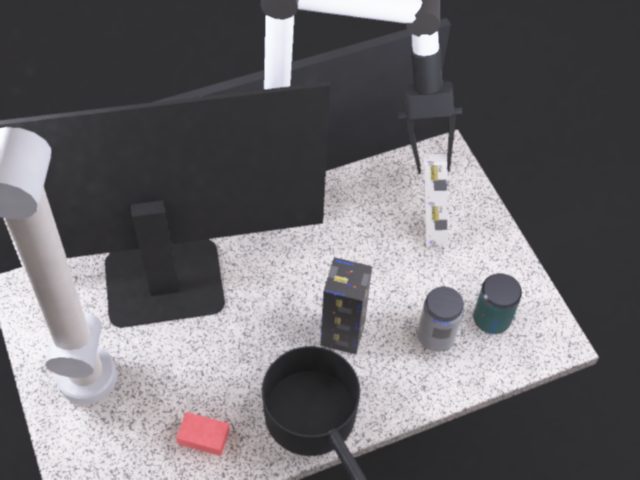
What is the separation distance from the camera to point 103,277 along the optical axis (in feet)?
6.304

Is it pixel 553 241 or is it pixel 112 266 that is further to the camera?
pixel 553 241

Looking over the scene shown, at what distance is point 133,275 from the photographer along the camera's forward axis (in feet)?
6.280

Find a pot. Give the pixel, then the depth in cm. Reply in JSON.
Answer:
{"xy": [312, 403], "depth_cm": 178.5}

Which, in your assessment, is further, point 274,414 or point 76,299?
point 274,414

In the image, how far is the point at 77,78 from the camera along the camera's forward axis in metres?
3.404

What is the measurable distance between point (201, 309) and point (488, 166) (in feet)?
5.290

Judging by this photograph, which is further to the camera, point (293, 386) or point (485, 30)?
point (485, 30)

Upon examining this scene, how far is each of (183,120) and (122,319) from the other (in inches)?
19.73

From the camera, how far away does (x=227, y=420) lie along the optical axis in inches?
69.59

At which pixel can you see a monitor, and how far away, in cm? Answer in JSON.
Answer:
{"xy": [179, 189], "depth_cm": 166.8}

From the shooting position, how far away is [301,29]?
3.556 metres

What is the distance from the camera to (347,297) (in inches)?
65.99

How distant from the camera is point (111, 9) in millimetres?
3587

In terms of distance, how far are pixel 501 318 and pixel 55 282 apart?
809mm

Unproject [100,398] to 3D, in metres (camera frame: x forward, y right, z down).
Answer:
(1.772, -0.392, 0.283)

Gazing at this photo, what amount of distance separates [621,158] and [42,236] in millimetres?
2368

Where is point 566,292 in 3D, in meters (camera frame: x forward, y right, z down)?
(2.988, 0.743, 0.158)

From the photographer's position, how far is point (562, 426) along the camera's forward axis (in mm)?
2753
